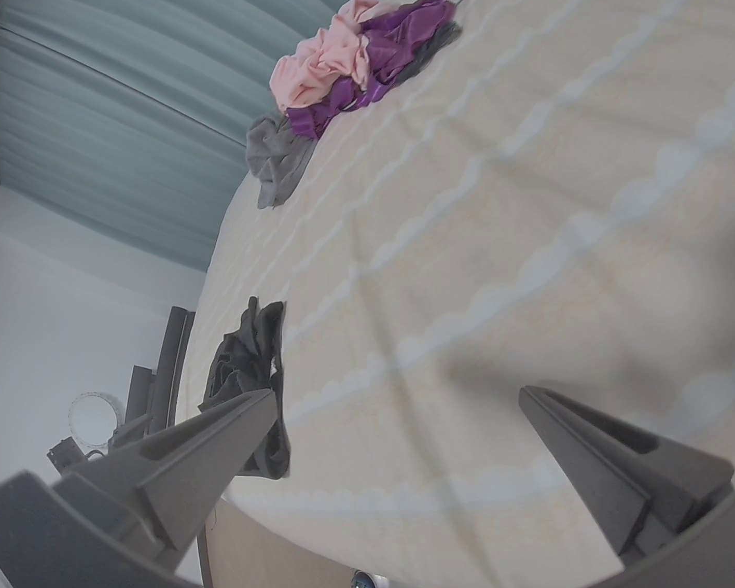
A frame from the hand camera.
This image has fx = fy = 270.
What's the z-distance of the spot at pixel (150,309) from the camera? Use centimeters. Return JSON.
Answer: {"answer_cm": 223.5}
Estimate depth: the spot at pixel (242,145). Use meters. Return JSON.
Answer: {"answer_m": 1.505}
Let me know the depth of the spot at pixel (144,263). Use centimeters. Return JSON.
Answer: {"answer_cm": 221.6}
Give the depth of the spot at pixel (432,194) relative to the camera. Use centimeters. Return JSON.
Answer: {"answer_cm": 16.8}
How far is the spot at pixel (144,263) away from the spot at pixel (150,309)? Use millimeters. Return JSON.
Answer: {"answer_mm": 453}
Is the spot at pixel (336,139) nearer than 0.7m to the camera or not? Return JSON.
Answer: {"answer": true}
